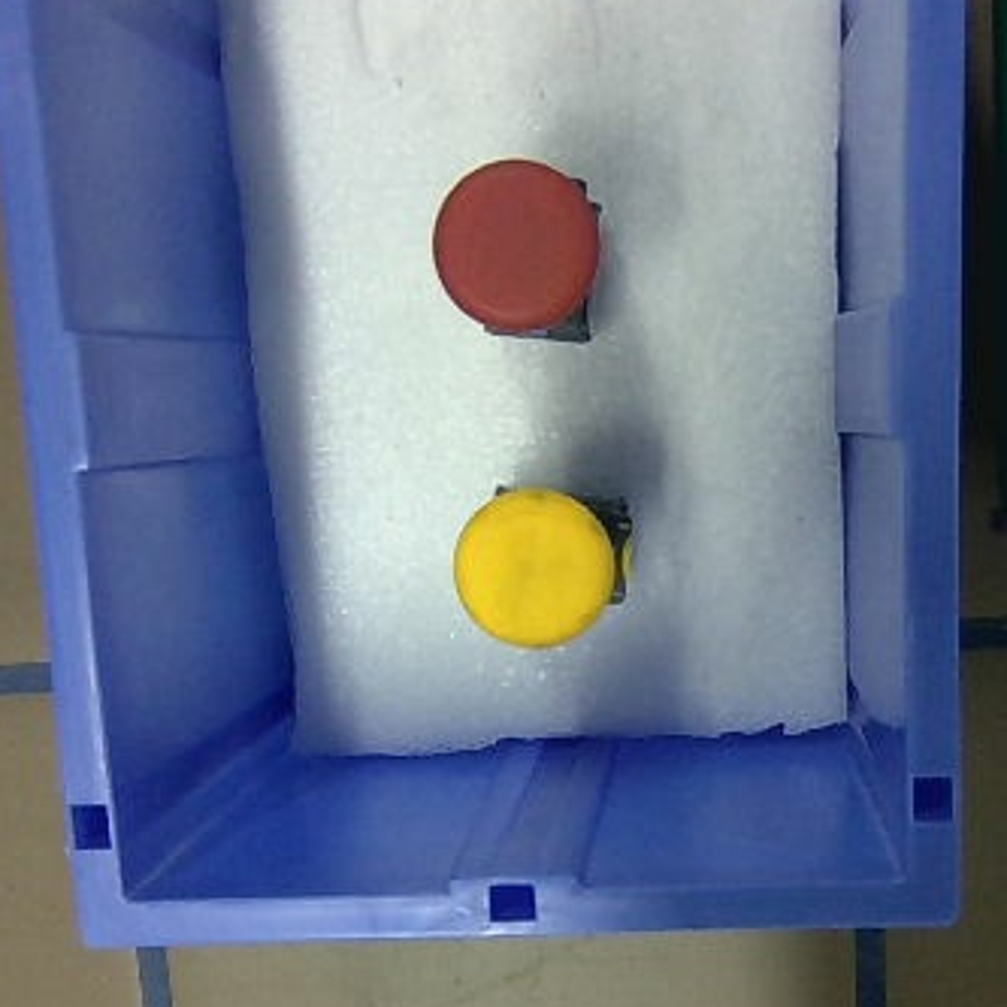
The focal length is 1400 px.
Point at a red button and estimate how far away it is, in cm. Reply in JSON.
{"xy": [515, 246], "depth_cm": 31.7}
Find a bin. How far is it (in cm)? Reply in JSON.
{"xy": [134, 521], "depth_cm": 33.9}
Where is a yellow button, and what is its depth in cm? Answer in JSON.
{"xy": [536, 570], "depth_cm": 33.9}
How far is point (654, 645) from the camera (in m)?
0.405
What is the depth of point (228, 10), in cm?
38.0
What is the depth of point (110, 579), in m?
0.329
